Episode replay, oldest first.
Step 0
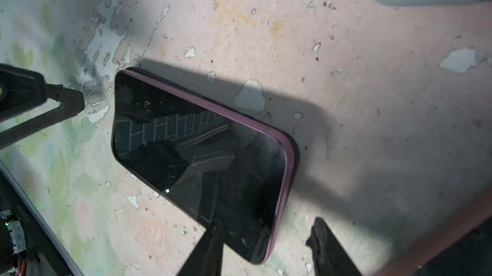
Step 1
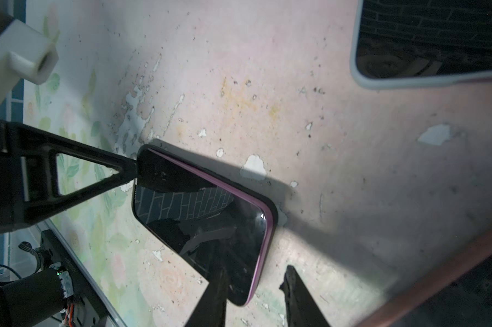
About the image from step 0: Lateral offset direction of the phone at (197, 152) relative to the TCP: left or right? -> Left
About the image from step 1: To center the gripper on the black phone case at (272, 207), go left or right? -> Right
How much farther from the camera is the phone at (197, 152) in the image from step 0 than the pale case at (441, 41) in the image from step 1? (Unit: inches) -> 2.0 inches
